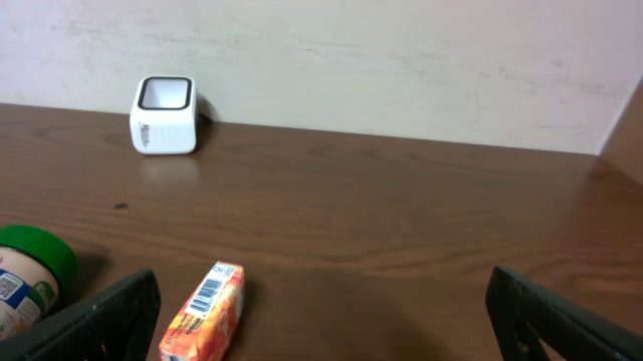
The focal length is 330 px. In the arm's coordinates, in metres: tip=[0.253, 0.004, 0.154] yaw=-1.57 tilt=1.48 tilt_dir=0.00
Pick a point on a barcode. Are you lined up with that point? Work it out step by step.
Barcode: pixel (204, 299)
Where the gripper would land, going straight down: below the image
Error right in the image ≈ -0.070 m
Error up in the image ≈ 0.080 m
Image right, in the arm's axes = (cos(yaw), sin(yaw)) = (cos(-1.57), sin(-1.57)) = (0.001, -1.000)
Image up, in the arm's axes = (-sin(yaw), cos(yaw)) = (1.000, 0.001)
Move = error right × image right + error up × image up = -0.070 × (0.001, -1.000) + 0.080 × (1.000, 0.001) = (0.080, 0.070) m
Goal = tip + move = (0.253, 0.004) + (0.080, 0.070) = (0.333, 0.074) m
Length of the move = √(0.080² + 0.070²) = 0.106 m
Lined up (within 0.02 m)? 0.106 ≥ 0.02, so no
